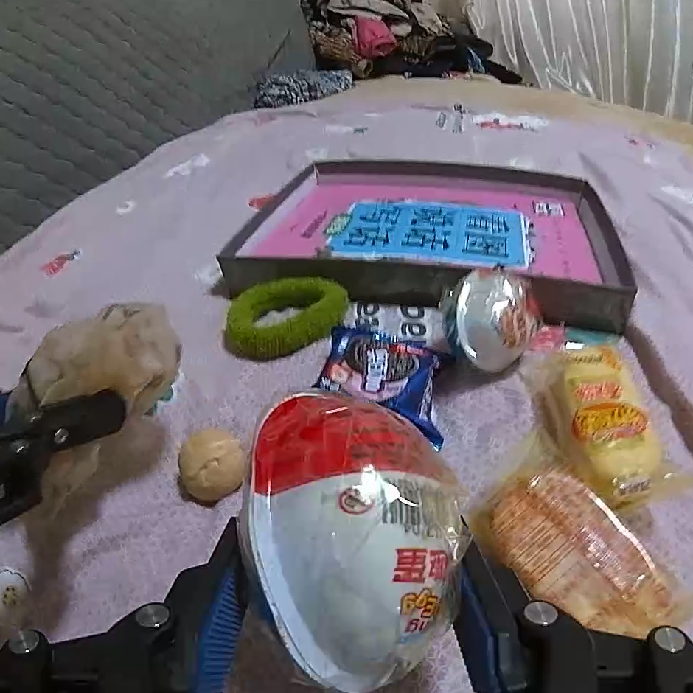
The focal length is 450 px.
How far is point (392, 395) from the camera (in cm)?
20.3
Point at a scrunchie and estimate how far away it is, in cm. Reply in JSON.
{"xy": [108, 357], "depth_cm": 16.4}
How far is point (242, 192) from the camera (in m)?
0.491
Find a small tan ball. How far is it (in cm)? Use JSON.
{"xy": [210, 465], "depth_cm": 19.5}
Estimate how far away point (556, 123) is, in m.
0.685
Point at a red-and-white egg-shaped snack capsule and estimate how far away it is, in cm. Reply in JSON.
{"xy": [352, 530], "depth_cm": 8.2}
